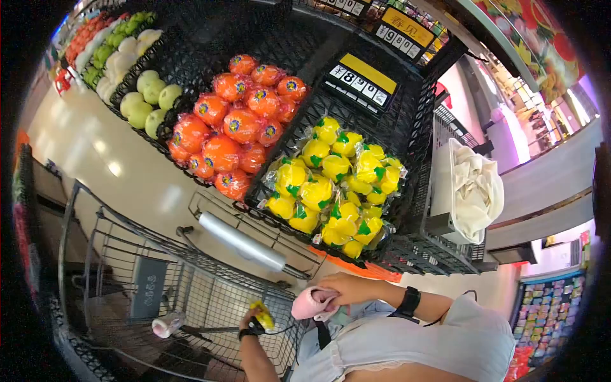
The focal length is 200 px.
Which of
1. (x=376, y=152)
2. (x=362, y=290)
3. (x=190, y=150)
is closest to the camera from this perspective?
(x=362, y=290)

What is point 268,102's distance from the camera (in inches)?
15.59

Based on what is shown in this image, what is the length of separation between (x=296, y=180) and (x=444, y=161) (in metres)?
0.524

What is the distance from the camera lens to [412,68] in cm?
59.1

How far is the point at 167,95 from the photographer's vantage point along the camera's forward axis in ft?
1.342

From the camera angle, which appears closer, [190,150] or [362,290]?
[362,290]

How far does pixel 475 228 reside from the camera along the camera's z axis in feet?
1.275

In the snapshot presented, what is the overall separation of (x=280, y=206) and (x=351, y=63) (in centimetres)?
48.2

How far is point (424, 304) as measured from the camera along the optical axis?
0.974ft

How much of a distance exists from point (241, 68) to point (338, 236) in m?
0.524

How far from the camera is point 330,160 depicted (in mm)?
468

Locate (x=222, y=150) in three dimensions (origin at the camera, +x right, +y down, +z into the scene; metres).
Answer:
(-0.184, -0.084, 0.370)

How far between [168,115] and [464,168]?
0.812 meters

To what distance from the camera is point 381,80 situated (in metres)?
0.515

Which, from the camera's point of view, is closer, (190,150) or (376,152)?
(190,150)

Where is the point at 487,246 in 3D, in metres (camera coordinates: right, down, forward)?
(0.659, 0.206, 0.482)

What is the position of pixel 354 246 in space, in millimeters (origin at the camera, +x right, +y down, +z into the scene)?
(106, 137, 459)

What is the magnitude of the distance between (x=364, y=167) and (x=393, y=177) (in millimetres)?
79

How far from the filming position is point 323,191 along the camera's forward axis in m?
0.417

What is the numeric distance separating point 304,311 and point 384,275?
0.803 m

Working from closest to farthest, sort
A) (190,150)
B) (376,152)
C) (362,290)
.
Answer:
(362,290) < (190,150) < (376,152)

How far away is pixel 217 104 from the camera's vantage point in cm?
38.6
